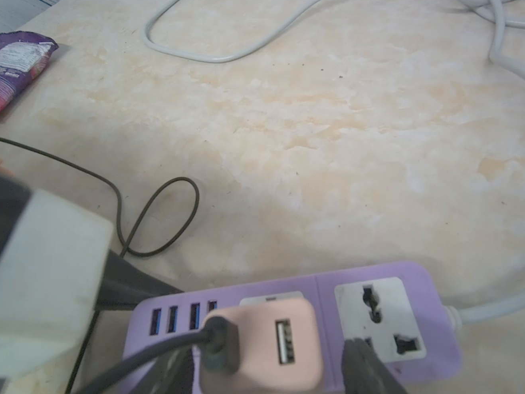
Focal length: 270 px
(1) If the lavender power strip @ (437,365) tows the beige-pink plug @ (280,349) behind it, which way is the pair heading in the image, right or left?
Solution: Right
(2) If the beige-pink plug @ (280,349) rolls and bumps the lavender power strip @ (437,365), does the lavender power strip @ (437,365) get pushed right or left as the camera sees it?
Solution: Right
